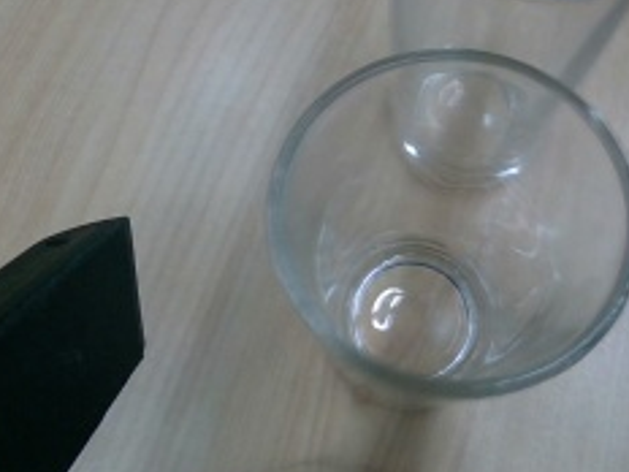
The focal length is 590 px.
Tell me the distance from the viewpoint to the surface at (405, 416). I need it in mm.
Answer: Around 191 mm.
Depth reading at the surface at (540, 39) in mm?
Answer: Close to 121 mm.
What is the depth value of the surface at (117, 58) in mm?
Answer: The depth is 244 mm.
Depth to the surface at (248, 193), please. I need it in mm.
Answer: That's 221 mm.
